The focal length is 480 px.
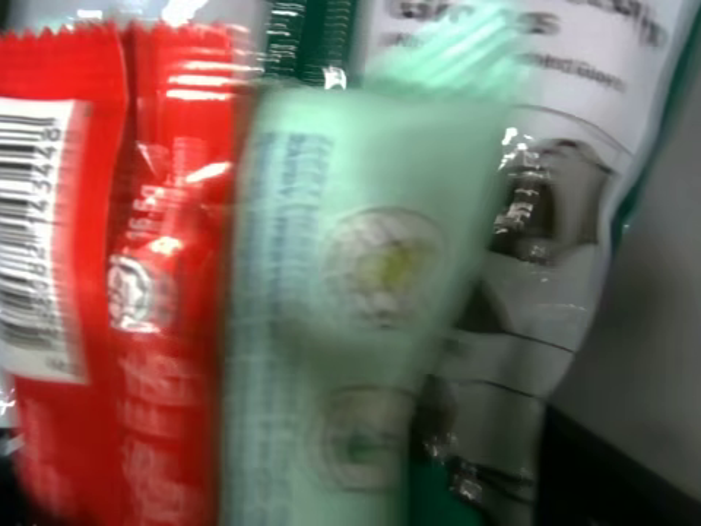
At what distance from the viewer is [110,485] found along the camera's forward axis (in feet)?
0.191

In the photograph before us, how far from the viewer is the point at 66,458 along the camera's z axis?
5.9 cm

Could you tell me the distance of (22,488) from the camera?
6.2 centimetres

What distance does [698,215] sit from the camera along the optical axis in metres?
0.099

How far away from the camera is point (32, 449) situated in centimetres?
5.9

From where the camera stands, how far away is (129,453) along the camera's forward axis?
5.7 cm

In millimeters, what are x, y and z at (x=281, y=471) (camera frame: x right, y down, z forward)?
(-9, 26, 59)

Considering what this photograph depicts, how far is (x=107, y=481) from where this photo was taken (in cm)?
5.8

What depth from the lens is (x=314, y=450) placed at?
0.193 ft

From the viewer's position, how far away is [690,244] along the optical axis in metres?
0.099

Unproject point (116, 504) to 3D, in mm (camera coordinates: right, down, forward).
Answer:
(-30, 31, 59)
